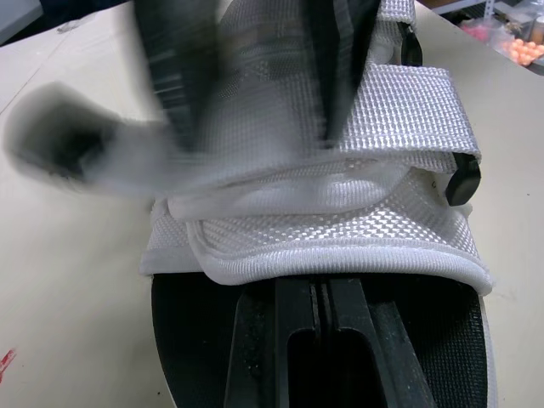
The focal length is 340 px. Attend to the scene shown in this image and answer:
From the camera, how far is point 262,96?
0.080m

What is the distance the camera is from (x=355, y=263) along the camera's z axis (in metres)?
0.071

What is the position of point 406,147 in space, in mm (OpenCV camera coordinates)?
(30, -13, 78)

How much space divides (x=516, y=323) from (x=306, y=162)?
0.092 meters

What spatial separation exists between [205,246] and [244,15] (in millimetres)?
60

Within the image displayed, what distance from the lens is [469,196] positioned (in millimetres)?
89

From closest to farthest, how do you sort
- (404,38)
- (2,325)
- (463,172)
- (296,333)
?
1. (296,333)
2. (463,172)
3. (404,38)
4. (2,325)

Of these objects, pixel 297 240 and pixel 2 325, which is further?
pixel 2 325

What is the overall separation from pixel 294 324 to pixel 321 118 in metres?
0.043

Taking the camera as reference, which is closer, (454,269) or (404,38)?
(454,269)

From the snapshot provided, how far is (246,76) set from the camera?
8.2 centimetres

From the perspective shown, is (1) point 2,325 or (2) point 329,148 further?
(1) point 2,325

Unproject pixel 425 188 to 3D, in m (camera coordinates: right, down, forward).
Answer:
(0.040, -0.004, 0.088)

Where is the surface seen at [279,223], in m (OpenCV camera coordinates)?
(0.001, 0.005, 0.077)

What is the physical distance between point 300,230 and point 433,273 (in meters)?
0.032

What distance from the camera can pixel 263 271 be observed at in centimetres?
7.1

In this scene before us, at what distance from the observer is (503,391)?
9.7 centimetres

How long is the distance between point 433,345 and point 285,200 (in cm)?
5.7

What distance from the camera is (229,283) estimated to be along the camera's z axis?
76 millimetres

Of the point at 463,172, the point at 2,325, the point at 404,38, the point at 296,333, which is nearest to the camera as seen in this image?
the point at 296,333

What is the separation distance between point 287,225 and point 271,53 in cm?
4.1

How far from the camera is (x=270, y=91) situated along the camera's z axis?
0.079 m

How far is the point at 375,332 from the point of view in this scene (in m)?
0.060
